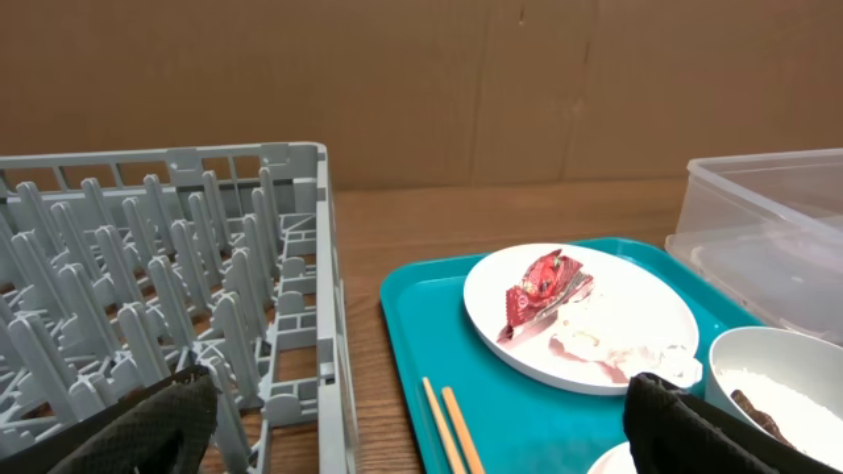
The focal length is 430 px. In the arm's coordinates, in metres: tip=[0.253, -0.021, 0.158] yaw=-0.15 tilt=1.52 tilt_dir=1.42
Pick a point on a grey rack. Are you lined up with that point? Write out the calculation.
Grey rack: pixel (77, 225)
Spot straight below the gripper: below the picture
Offset right in the picture ≈ -0.304 m
Offset up in the picture ≈ 0.267 m
Picture right, in the arm's axes = (cos(yaw), sin(yaw)) = (cos(-0.15), sin(-0.15)) = (0.989, -0.149)
Picture up, in the arm's axes = (-sin(yaw), cos(yaw)) = (0.149, 0.989)
Move = offset right * picture right + offset up * picture up = -0.304 * (0.989, -0.149) + 0.267 * (0.149, 0.989) = (-0.261, 0.309) m
Goal = tip + move = (0.253, -0.021) + (-0.261, 0.309) = (-0.008, 0.288) m
Length of the move = sqrt((-0.261)^2 + 0.309^2) = 0.404 m
Lined up (within 0.02 m)? 0.404 >= 0.02, so no
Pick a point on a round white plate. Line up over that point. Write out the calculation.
Round white plate: pixel (634, 295)
Spot straight below the gripper: below the picture
Offset right in the picture ≈ 0.196 m
Offset up in the picture ≈ 0.244 m
Picture right, in the arm's axes = (cos(yaw), sin(yaw)) = (cos(-0.15), sin(-0.15)) = (0.989, -0.149)
Picture up, in the arm's axes = (-sin(yaw), cos(yaw)) = (0.149, 0.989)
Move = offset right * picture right + offset up * picture up = 0.196 * (0.989, -0.149) + 0.244 * (0.149, 0.989) = (0.230, 0.212) m
Goal = tip + move = (0.253, -0.021) + (0.230, 0.212) = (0.483, 0.191) m
Length of the move = sqrt(0.230^2 + 0.212^2) = 0.313 m
Lined up already (within 0.02 m)? 0.313 >= 0.02, so no
